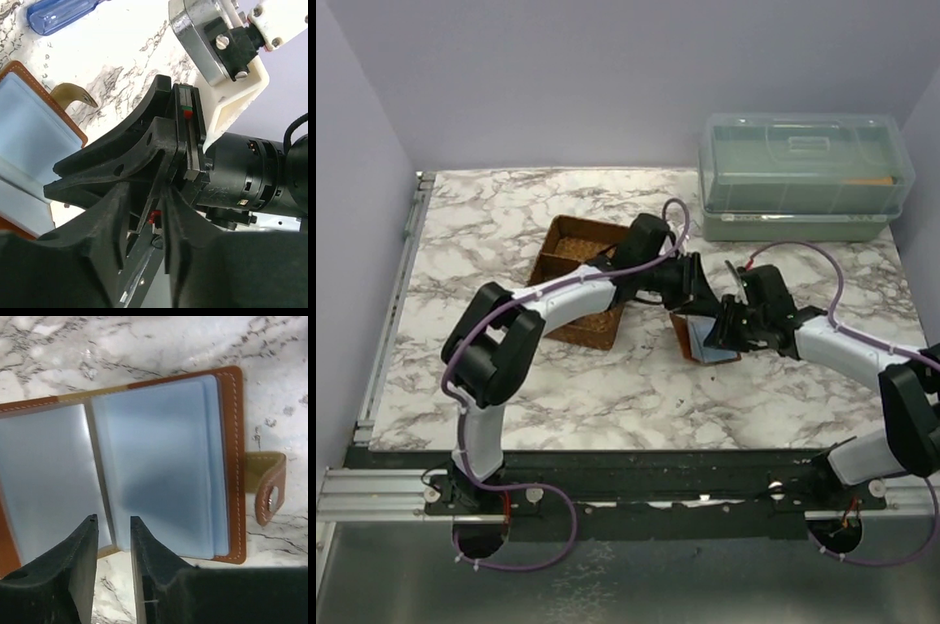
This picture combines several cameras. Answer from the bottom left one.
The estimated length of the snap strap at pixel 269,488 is 4 centimeters.
